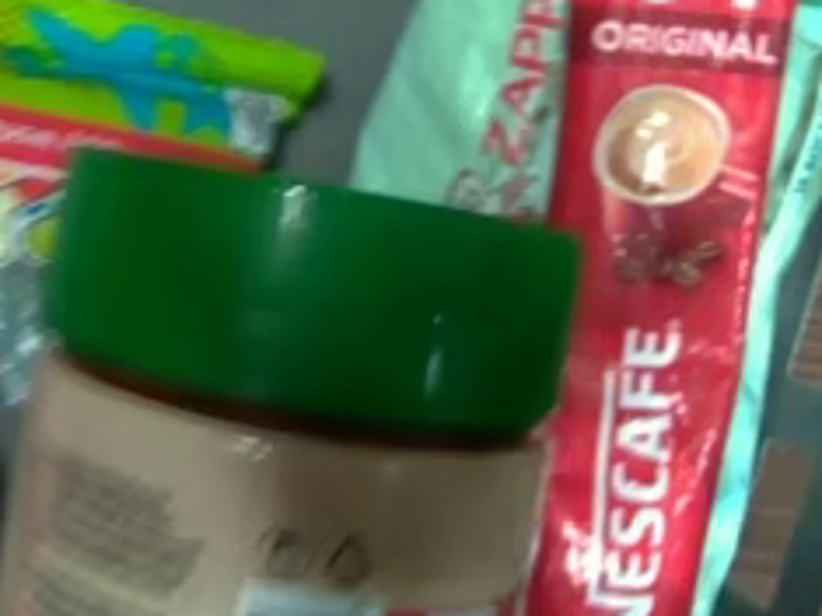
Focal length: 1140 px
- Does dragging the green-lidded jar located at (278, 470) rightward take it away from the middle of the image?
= no
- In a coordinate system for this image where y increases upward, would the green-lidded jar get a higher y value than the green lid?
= no
